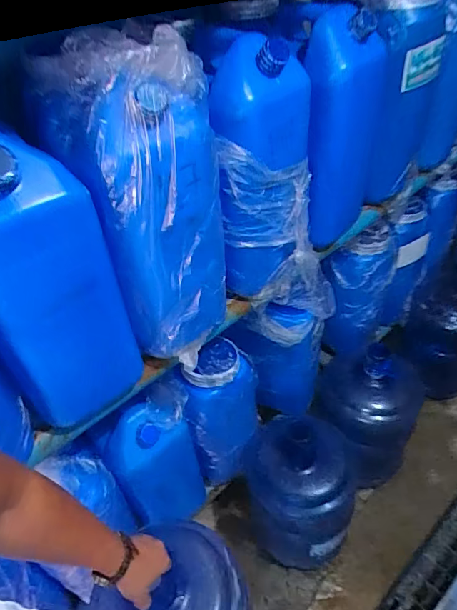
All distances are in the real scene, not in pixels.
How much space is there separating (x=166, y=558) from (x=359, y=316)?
0.837 meters

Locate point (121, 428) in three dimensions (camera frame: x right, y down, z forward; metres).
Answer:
(-0.204, 0.234, 0.828)

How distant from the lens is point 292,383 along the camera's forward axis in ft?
3.660

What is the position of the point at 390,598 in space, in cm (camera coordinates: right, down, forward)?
(36.0, 65.5, 97.2)

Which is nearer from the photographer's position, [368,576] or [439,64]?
[439,64]

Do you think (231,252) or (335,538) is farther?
(335,538)

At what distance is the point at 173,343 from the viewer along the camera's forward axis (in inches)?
27.75

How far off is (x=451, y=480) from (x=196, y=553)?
0.875 metres

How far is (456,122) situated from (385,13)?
467 mm

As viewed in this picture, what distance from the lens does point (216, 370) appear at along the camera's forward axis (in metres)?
0.862

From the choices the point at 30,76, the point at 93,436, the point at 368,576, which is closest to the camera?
the point at 30,76

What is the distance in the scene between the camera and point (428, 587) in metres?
0.988

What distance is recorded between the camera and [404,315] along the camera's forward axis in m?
1.374

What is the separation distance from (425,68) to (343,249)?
1.401ft

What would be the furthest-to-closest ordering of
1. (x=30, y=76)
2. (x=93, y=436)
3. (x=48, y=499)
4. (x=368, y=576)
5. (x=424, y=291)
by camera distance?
1. (x=424, y=291)
2. (x=368, y=576)
3. (x=93, y=436)
4. (x=30, y=76)
5. (x=48, y=499)

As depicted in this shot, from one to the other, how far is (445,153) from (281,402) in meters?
0.796

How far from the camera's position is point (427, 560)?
1.025 metres

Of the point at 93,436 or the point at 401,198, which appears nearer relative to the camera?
the point at 93,436

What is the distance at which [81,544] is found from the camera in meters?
0.502

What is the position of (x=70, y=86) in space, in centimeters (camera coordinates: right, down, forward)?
(-20.1, -27.8, 55.3)

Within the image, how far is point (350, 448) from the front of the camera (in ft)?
3.667

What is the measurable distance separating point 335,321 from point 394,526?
1.926 ft

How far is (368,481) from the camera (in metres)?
1.266
